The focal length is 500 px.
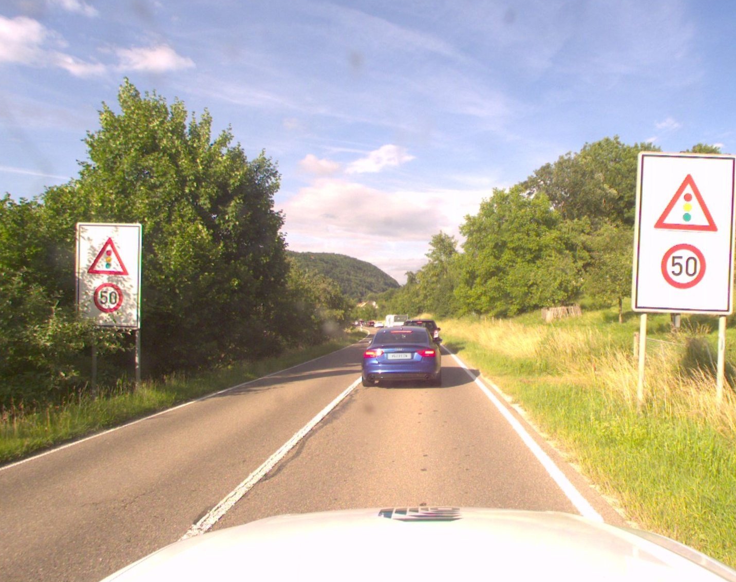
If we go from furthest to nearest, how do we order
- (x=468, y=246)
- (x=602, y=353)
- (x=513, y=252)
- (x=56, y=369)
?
(x=468, y=246), (x=513, y=252), (x=602, y=353), (x=56, y=369)

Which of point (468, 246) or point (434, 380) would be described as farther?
point (468, 246)

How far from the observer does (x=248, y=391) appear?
11.3 meters

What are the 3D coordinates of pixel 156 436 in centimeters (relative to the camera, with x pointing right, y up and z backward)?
(-276, -192, -678)

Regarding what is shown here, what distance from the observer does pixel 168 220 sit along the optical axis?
1631cm

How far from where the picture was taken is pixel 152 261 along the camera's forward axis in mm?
13093

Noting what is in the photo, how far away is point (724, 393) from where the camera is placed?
24.5 feet

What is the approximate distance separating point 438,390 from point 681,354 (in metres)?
4.67

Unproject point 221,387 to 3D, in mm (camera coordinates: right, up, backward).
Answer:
(-3363, -2224, -11864)

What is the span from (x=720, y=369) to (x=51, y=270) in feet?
46.9

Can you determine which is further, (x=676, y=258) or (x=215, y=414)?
(x=215, y=414)

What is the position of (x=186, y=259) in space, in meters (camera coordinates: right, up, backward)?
(-4.60, 0.77, -13.38)

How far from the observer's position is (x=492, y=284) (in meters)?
39.9

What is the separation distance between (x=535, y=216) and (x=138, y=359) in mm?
36346

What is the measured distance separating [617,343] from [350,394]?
894 centimetres

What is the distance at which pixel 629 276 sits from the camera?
21.1 feet

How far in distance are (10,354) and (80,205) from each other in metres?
5.36

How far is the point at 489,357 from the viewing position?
55.8 ft

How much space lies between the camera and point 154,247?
13.9 m

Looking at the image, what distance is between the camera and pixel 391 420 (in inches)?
294

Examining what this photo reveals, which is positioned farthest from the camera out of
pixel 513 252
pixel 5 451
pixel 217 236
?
pixel 513 252

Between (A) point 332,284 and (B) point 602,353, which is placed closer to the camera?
(B) point 602,353

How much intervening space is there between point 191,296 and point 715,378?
11.7m
